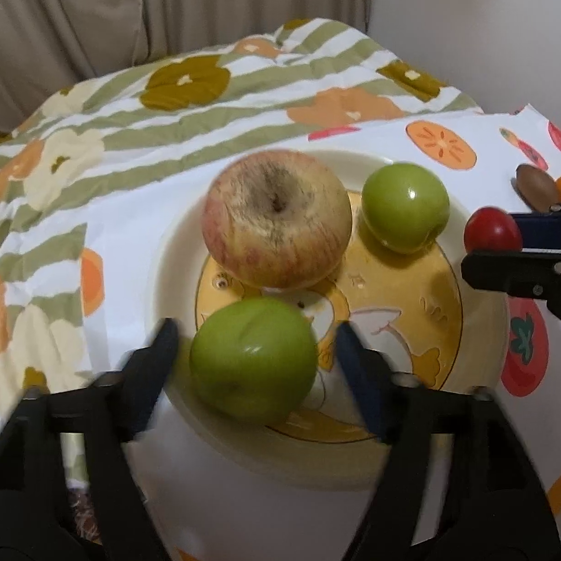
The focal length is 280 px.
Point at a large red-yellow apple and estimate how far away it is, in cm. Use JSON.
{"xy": [275, 218], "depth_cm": 11.3}
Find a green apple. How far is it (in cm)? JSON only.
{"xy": [405, 206], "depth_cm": 13.0}
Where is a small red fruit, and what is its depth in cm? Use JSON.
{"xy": [491, 230], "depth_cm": 8.9}
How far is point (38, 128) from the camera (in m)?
0.719
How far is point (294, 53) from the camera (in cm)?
81.3
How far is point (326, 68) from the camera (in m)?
0.627
